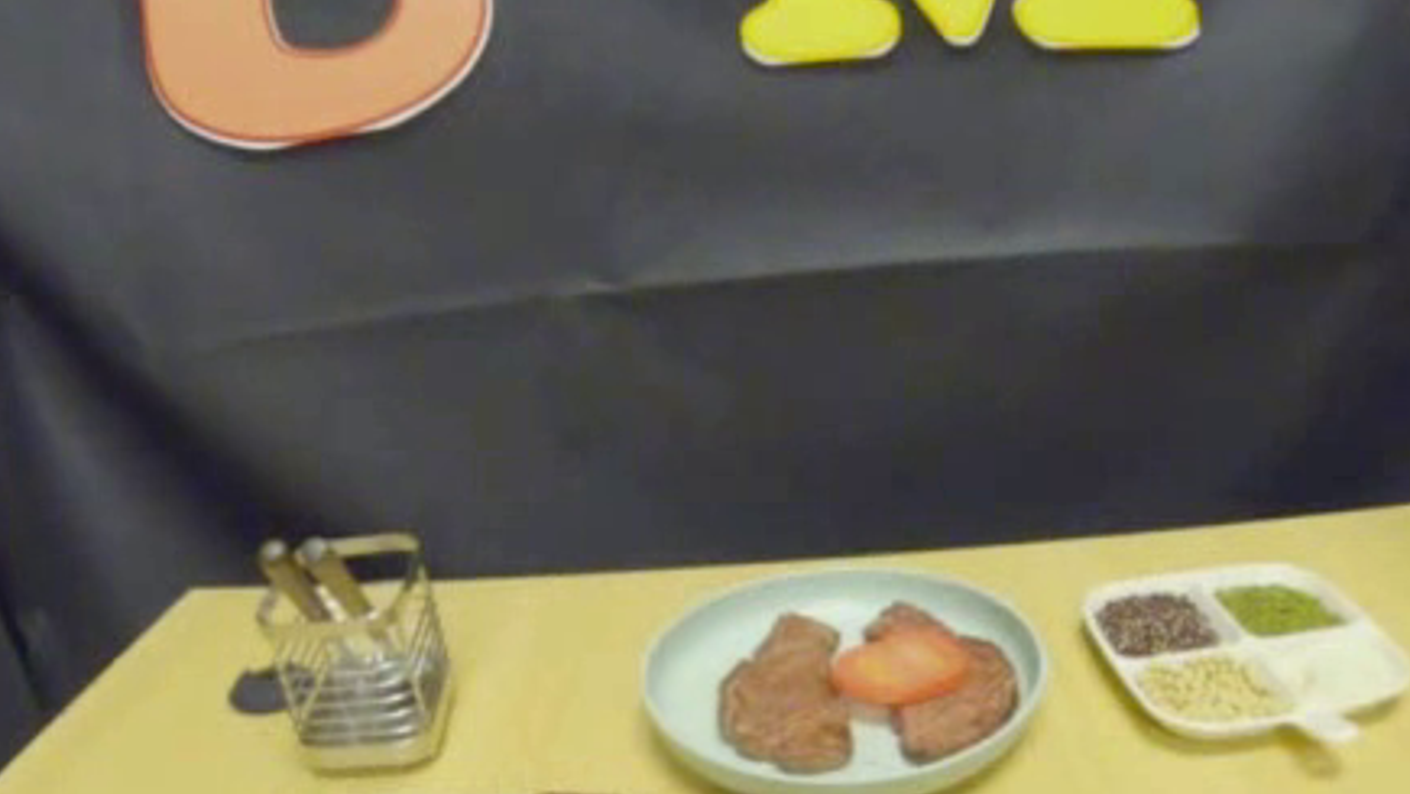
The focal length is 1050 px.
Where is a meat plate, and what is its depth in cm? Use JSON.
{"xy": [831, 594], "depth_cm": 60.1}
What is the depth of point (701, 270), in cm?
75.3
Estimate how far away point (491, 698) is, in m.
0.570
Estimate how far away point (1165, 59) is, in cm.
64.6
